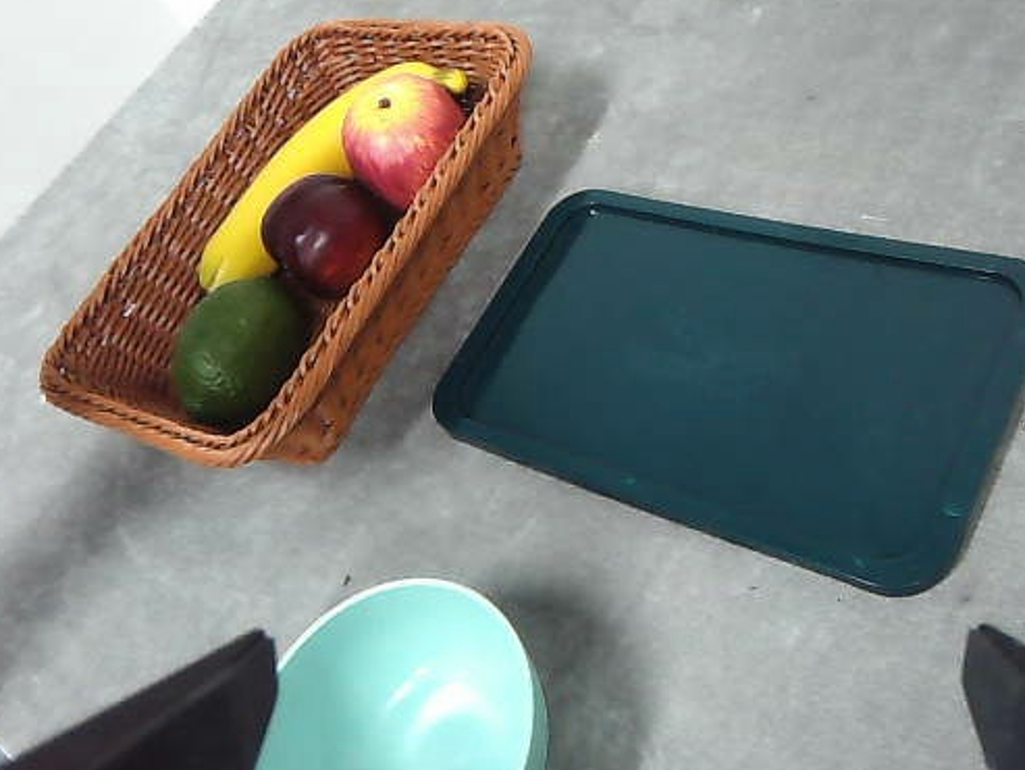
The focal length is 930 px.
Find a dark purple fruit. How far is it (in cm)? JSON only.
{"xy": [323, 232], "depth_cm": 49.4}
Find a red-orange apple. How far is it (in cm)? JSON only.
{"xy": [402, 136], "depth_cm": 49.7}
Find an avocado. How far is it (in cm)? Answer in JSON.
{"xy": [238, 350], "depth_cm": 47.1}
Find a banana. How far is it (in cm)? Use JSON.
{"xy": [290, 171], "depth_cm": 54.1}
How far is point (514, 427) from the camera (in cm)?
46.1
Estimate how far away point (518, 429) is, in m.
0.459
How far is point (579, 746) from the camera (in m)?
0.373
